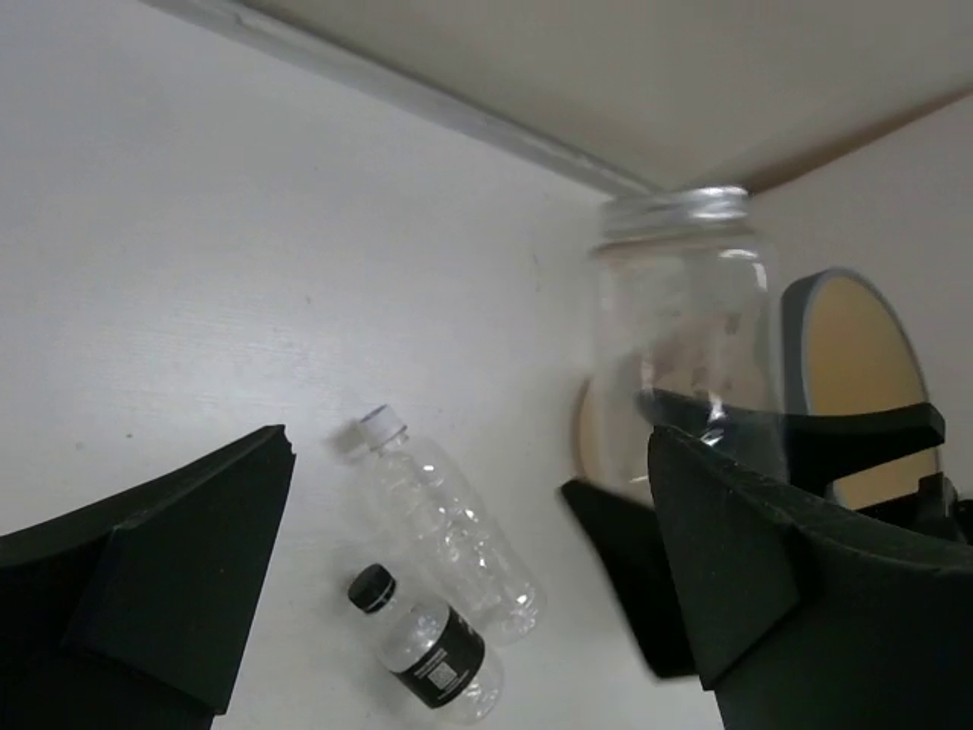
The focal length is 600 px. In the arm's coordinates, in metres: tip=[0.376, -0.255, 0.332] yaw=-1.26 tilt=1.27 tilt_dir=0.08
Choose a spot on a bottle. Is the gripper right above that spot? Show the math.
Bottle: at (437, 654)
Where the gripper would land: (196, 515)
Offset right in the picture ≈ 0.156 m
Offset up in the picture ≈ -0.091 m
Picture right, in the arm's axes = (cos(yaw), sin(yaw)) = (cos(-1.26), sin(-1.26)) = (0.306, -0.952)
Picture up, in the arm's axes = (-sin(yaw), cos(yaw)) = (0.952, 0.306)
Move = offset right × picture right + offset up × picture up = 0.156 × (0.306, -0.952) + (-0.091) × (0.952, 0.306) = (-0.039, -0.176) m
Goal = tip + move = (0.376, -0.255) + (-0.039, -0.176) = (0.337, -0.431) m
Length of the move = √((-0.039)² + (-0.176)²) = 0.180 m
Lined up (within 0.02 m)? 0.180 ≥ 0.02, so no
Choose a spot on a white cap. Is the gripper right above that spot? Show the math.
White cap: at (380, 426)
Where the gripper would land: (196, 515)
Offset right in the picture ≈ 0.108 m
Offset up in the picture ≈ 0.066 m
Picture right, in the arm's axes = (cos(yaw), sin(yaw)) = (cos(-1.26), sin(-1.26)) = (0.306, -0.952)
Picture up, in the arm's axes = (-sin(yaw), cos(yaw)) = (0.952, 0.306)
Move = offset right × picture right + offset up × picture up = 0.108 × (0.306, -0.952) + 0.066 × (0.952, 0.306) = (0.096, -0.083) m
Goal = tip + move = (0.376, -0.255) + (0.096, -0.083) = (0.472, -0.338) m
Length of the move = √(0.096² + (-0.083)²) = 0.127 m
Lined up (within 0.02 m)? 0.127 ≥ 0.02, so no
